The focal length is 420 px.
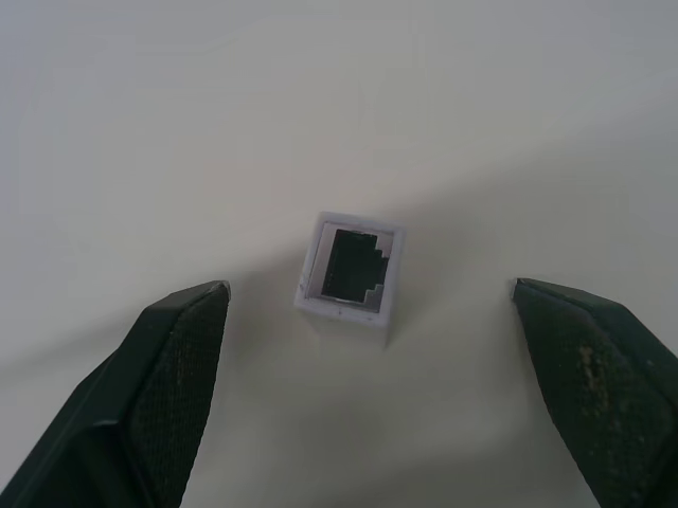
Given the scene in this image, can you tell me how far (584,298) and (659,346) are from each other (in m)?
0.016

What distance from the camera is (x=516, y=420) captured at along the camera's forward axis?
0.300ft

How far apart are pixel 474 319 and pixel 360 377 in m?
0.031

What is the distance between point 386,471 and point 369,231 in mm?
51

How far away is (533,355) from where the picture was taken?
0.089 m

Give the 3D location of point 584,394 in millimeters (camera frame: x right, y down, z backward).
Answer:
(43, 24, -72)

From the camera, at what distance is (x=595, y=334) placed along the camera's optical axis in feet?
0.226

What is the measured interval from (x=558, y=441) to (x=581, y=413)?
0.021 metres

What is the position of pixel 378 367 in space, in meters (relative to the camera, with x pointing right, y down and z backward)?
(0.009, 0.026, -0.096)

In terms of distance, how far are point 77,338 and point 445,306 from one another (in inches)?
3.71

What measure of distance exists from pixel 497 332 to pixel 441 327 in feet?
0.044

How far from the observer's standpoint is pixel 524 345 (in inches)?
3.86

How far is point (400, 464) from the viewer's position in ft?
0.288

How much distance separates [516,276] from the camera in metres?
0.103

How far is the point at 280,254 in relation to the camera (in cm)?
10.8

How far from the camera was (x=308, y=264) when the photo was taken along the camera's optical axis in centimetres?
8.6

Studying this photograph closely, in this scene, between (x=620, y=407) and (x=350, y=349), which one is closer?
(x=620, y=407)

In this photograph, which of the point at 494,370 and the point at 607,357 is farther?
the point at 494,370

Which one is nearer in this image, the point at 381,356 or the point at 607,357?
the point at 607,357

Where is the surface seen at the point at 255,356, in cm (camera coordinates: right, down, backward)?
(-2.0, 2.3, -9.7)

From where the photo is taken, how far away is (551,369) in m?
0.083
